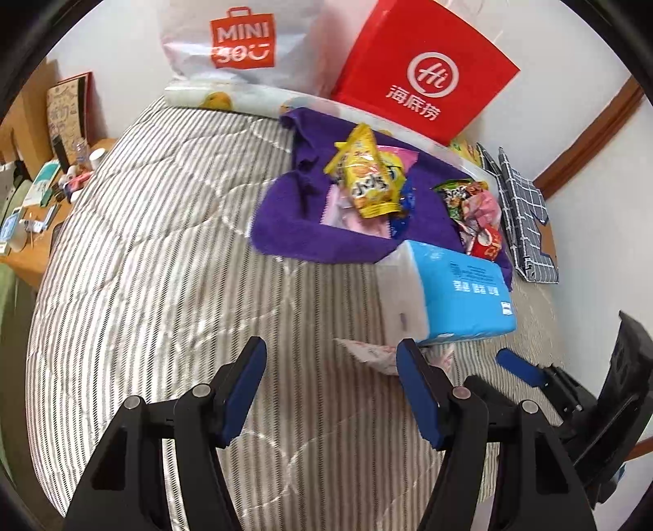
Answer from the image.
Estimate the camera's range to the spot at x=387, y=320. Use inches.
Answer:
~8.8 inches
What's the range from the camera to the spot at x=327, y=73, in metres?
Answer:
~0.315 metres
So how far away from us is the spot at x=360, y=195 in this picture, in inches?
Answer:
~7.7 inches
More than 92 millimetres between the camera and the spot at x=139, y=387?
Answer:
yes
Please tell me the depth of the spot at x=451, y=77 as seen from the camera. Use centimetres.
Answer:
~26.8 centimetres
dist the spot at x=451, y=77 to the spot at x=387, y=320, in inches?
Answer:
~15.2 inches
